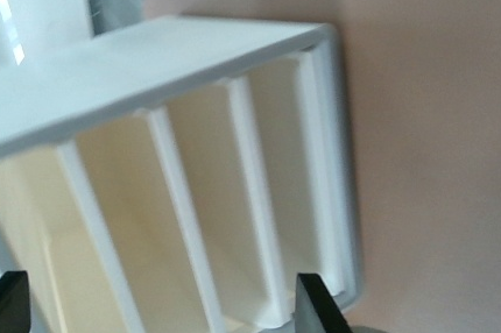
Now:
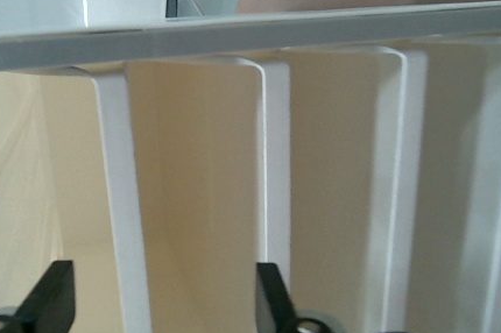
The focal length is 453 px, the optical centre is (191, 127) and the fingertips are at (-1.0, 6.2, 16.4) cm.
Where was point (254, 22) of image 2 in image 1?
[137, 92]
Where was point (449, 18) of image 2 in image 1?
[252, 57]
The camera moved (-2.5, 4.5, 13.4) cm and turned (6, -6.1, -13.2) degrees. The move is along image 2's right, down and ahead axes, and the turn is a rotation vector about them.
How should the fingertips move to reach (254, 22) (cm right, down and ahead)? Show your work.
In image 1: (137, 92)
Lens distortion: small
With the camera's turn undone = (137, 92) rotated by (-6, 6.1, 13.2) degrees = (189, 133)
Shift in y = 133 − 22 = 111 px
Pixels from centre = 133 − 127 = 6 px
Depth = (focal length × move down − pixels from centre × move ahead) ÷ shift = (453 × 4.5 − 6 × 13.4) ÷ 111 = (2038.5 − 80.4) ÷ 111 = 1958.1 ÷ 111 = 17.6 cm
Right of the camera = (x − centre x) × depth ÷ focal length = (254 − 191) × 17.6 ÷ 453 = 2.4 cm
Down from the camera = (y − centre y) × depth ÷ focal length = (22 − 127) × 17.6 ÷ 453 = -4.1 cm
Offset = (right, down, depth) − fingertips = (2.4, -4.1, 17.6) − (-1.0, 6.2, 16.4) = (3.4, -10.3, 1.2) cm
Between the fingers? no
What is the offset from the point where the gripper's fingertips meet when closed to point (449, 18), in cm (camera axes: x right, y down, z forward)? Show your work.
In image 1: (252, 57)
Lens distortion: small
With the camera's turn undone = (252, 57) rotated by (-6, 6.1, 13.2) degrees = (310, 125)
Shift in x = 310 − 449 = -139 px
Pixels from centre = 310 − 191 = 119 px
Depth = (focal length × move right − pixels from centre × move ahead) ÷ shift = (453 × (-2.5) − 119 × 13.4) ÷ (-139) = (-1132.5 − 1594.6) ÷ (-139) = -2727.1 ÷ (-139) = 19.6 cm
Right of the camera ≈ 11.3 cm
Down from the camera ≈ -4.8 cm
Offset = (right, down, depth) − fingertips = (11.3, -4.8, 19.6) − (-1.0, 6.2, 16.4) = (12.3, -11.0, 3.2) cm
Between the fingers? no
